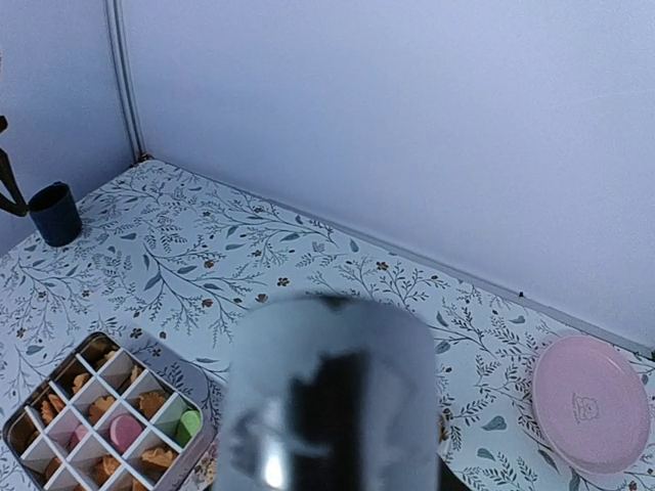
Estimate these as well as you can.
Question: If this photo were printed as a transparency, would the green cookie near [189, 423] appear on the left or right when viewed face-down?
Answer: right

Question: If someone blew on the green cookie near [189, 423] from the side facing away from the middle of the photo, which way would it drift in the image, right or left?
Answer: right

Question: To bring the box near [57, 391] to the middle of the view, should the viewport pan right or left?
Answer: left

